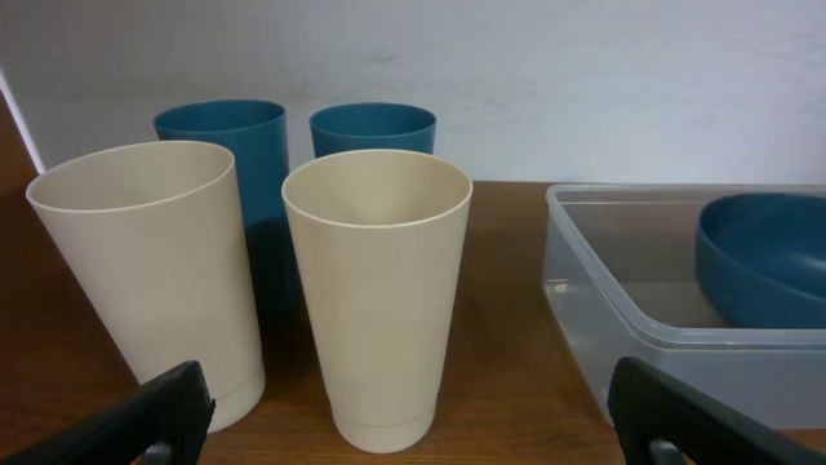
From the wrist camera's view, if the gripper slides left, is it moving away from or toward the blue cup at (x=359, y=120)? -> Toward.
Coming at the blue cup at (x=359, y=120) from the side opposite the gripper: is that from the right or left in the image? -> Left.
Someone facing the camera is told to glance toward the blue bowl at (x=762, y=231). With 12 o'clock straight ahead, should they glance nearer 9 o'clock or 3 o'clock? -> 9 o'clock.
